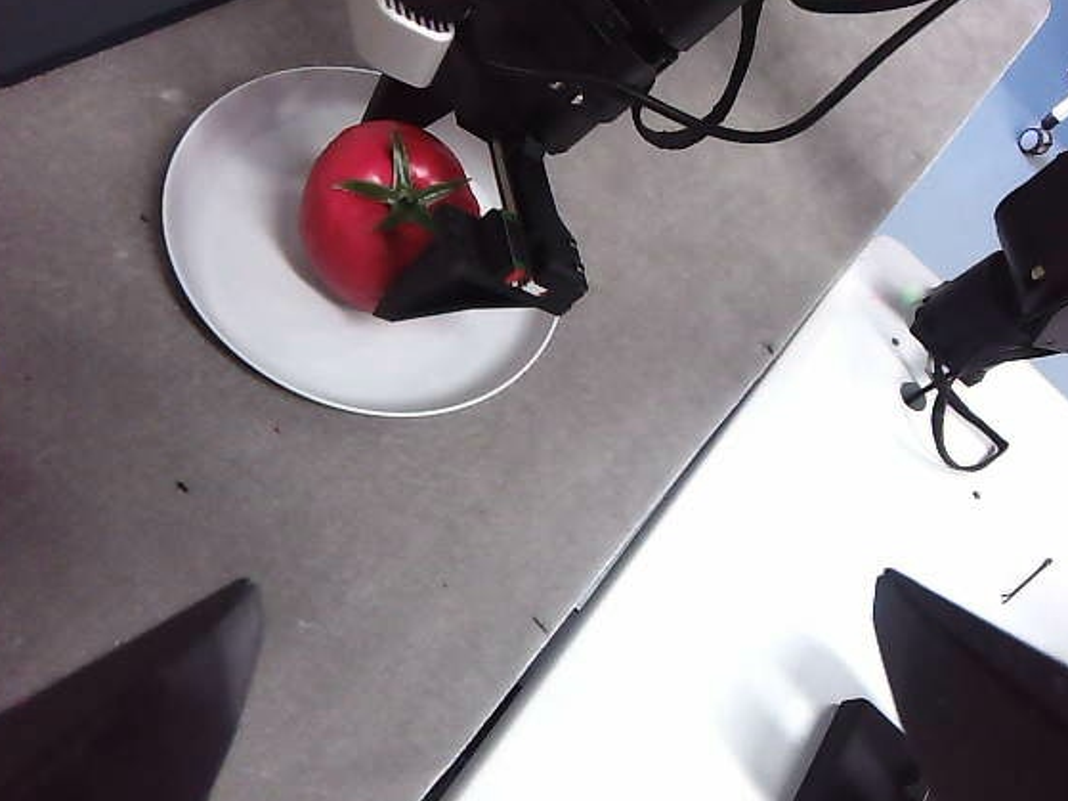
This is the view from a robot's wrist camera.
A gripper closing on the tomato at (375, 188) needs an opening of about 75 millimetres.
